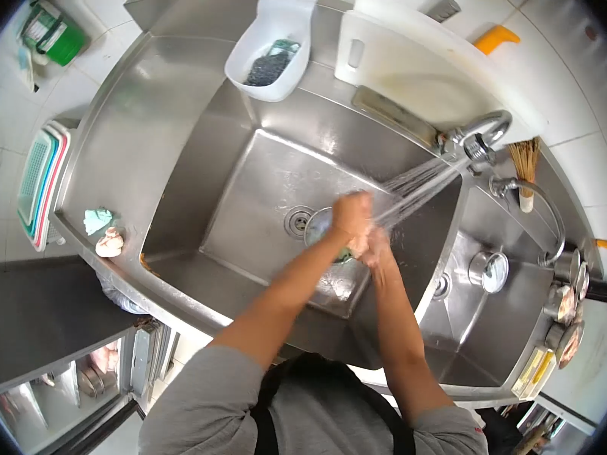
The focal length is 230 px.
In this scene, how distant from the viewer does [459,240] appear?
0.83m

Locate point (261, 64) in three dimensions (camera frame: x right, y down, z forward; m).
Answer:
(-0.082, -0.326, 0.375)

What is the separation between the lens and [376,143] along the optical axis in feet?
2.36

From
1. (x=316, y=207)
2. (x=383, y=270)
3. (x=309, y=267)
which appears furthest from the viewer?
(x=316, y=207)

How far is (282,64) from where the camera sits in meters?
0.38

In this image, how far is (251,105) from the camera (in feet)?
2.04

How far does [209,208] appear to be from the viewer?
76.0cm

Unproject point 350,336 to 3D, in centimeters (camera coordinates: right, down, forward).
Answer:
(16.2, 37.0, 71.8)

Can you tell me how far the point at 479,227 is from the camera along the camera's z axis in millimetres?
818

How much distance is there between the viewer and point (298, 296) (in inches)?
13.19

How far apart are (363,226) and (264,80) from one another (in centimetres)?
35.3

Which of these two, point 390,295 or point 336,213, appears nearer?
point 390,295

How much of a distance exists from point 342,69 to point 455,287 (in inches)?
36.65

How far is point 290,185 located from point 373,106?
1.437 ft

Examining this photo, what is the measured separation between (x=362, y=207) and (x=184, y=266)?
0.66 m

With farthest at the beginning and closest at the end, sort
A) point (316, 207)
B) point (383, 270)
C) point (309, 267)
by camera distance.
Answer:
1. point (316, 207)
2. point (383, 270)
3. point (309, 267)

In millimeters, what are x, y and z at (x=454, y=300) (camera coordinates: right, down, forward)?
(666, 322, 832)

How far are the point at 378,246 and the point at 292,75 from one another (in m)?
0.37

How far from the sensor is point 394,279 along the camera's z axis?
0.41m

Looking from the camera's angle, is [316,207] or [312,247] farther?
[316,207]

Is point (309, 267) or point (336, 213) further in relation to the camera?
point (336, 213)

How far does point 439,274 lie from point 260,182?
2.068 ft

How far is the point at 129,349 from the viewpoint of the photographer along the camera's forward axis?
75.2 centimetres
